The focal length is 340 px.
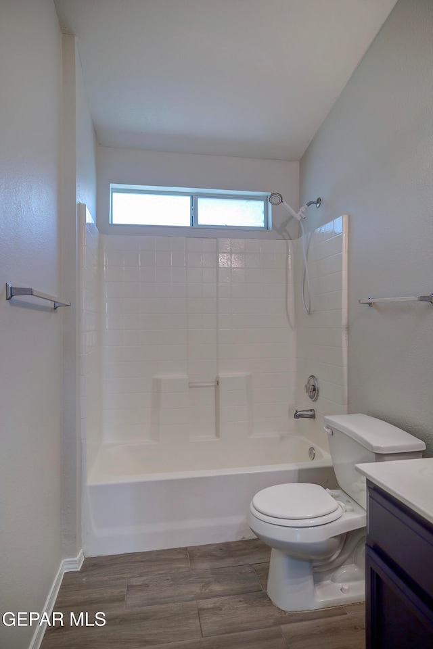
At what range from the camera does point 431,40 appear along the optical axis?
141cm

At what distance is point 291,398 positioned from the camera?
2748 millimetres

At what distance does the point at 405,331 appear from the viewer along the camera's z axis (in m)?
1.56

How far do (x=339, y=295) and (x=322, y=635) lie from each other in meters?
1.61

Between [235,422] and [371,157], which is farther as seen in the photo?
[235,422]

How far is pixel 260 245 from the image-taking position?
2.73 meters

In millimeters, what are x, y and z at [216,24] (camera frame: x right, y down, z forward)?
(-2, -1457, 1659)

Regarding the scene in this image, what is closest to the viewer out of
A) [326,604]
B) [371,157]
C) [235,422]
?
[326,604]

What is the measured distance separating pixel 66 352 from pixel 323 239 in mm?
1731

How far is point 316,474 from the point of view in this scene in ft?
6.65

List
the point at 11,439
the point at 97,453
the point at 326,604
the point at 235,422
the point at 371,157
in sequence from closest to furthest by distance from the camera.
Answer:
the point at 11,439 → the point at 326,604 → the point at 371,157 → the point at 97,453 → the point at 235,422

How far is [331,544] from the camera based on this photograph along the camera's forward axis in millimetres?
1424

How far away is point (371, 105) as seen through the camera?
1808 millimetres

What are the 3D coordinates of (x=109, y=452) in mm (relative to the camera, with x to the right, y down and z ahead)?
(-733, 876, 2336)

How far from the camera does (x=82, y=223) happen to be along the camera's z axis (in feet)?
6.08

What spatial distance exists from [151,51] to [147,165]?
2.78ft

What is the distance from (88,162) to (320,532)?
7.72 ft

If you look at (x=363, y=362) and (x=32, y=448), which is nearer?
(x=32, y=448)

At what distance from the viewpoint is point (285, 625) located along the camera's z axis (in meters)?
1.41

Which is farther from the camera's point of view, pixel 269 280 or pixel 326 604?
pixel 269 280

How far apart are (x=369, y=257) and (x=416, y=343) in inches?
22.0

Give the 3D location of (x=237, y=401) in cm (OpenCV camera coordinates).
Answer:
(16, 60, 263)

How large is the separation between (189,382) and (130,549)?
111 cm
